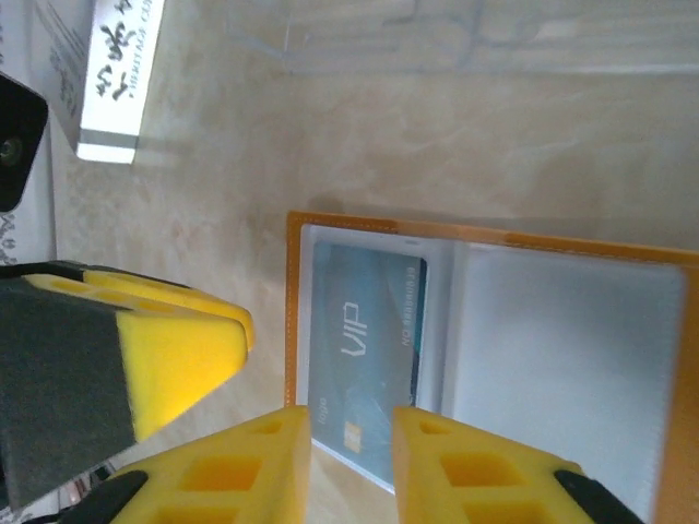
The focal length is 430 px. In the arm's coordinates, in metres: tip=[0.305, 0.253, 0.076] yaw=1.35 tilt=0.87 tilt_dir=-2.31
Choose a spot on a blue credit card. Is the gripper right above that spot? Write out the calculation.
Blue credit card: pixel (366, 349)
Spot straight below the gripper: (480, 372)
Gap right in the image ≈ -0.045 m
Gap up in the image ≈ 0.000 m
Image right, in the arm's axes = (cos(yaw), sin(yaw)) = (cos(1.35), sin(1.35)) = (0.219, 0.976)
Image up, in the arm's axes = (-sin(yaw), cos(yaw)) = (-0.976, 0.219)
Move = gap right * image right + gap up * image up = -0.045 * (0.219, 0.976) + 0.000 * (-0.976, 0.219) = (-0.010, -0.044) m
Target = tip + move = (0.305, 0.253) + (-0.010, -0.044) = (0.295, 0.209) m
Distance to move = sqrt((-0.010)^2 + (-0.044)^2) = 0.045 m
Lined up (within 0.02 m)? 0.045 >= 0.02, so no
